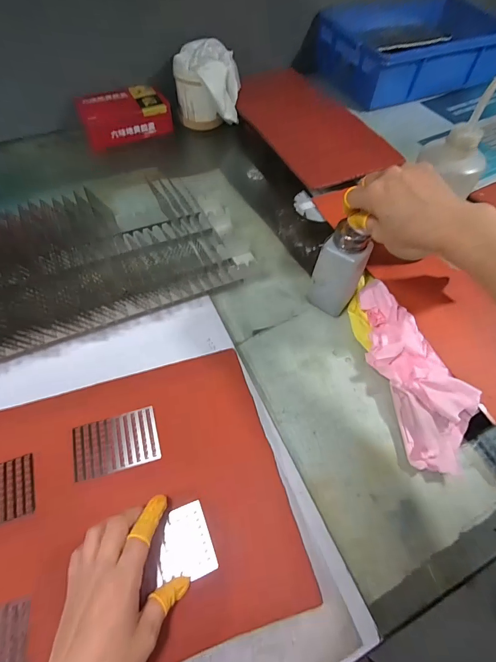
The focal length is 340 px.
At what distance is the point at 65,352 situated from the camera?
0.421m

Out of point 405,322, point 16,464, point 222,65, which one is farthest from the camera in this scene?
point 222,65

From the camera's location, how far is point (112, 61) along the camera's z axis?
71.1cm

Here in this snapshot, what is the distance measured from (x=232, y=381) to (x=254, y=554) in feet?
0.555

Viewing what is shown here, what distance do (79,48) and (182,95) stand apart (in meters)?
0.233

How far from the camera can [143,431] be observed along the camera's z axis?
1.181ft

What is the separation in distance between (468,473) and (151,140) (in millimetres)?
759

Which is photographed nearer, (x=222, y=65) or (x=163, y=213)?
(x=163, y=213)

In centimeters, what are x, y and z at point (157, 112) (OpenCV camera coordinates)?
(-17.6, -42.3, 65.5)

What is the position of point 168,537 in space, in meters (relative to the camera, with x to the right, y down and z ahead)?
(-0.075, 0.194, 0.318)

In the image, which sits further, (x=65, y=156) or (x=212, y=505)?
(x=65, y=156)

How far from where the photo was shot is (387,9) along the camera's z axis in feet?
2.463

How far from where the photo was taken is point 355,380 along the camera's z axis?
42.1 centimetres

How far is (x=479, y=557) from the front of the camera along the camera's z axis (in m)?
0.324

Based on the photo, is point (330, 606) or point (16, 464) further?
point (16, 464)

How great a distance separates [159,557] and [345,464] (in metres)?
0.206

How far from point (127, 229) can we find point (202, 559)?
0.412 m

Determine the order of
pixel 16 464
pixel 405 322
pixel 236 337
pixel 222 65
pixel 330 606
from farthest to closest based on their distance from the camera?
1. pixel 222 65
2. pixel 236 337
3. pixel 405 322
4. pixel 16 464
5. pixel 330 606

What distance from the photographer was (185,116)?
69.8cm

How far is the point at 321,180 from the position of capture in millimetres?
596

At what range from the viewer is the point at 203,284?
0.437 m

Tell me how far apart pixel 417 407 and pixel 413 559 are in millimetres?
148

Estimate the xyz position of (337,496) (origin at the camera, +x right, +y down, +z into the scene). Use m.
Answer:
(0.093, 0.172, 0.351)
